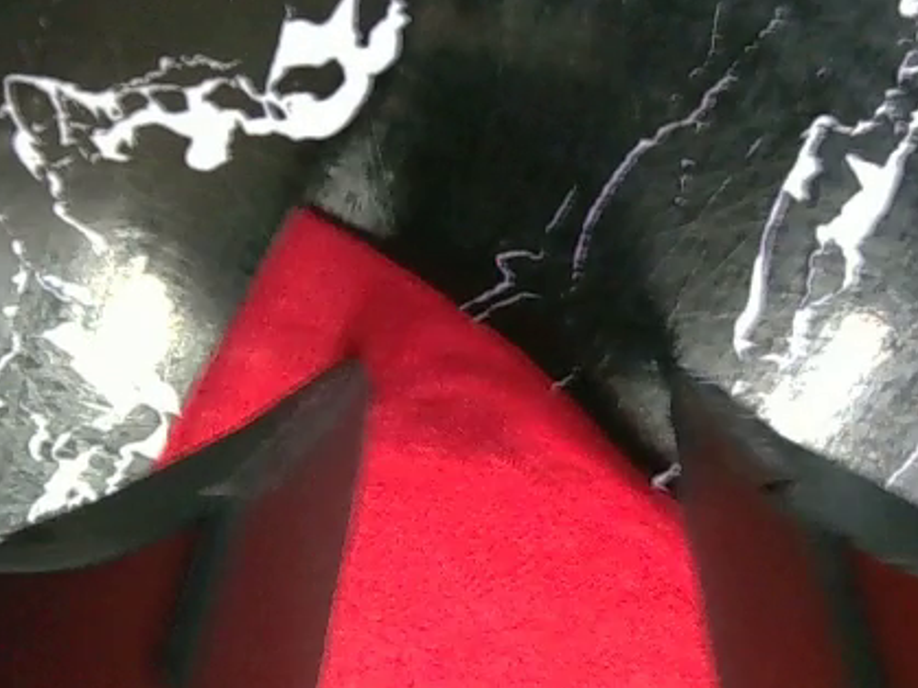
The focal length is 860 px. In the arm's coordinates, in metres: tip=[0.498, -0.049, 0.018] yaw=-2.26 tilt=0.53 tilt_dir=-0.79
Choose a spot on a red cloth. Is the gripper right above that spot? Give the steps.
Red cloth: pixel (518, 658)
Where the gripper would land: (517, 383)
Offset right in the picture ≈ 0.001 m
Offset up in the picture ≈ -0.063 m
Picture right, in the arm's axes = (cos(yaw), sin(yaw)) = (cos(-2.26), sin(-2.26)) = (-0.636, -0.772)
Picture up, in the arm's axes = (-sin(yaw), cos(yaw)) = (0.772, -0.636)
Move = offset right · picture right + offset up · picture up = 0.001 · (-0.636, -0.772) + (-0.063) · (0.772, -0.636) = (-0.049, 0.039) m
New position = tip + move = (0.498, -0.049) + (-0.049, 0.039) = (0.449, -0.010) m
Distance to move = √((-0.049)² + 0.039²) = 0.063 m
Lined up (within 0.02 m)? 0.063 ≥ 0.02, so no
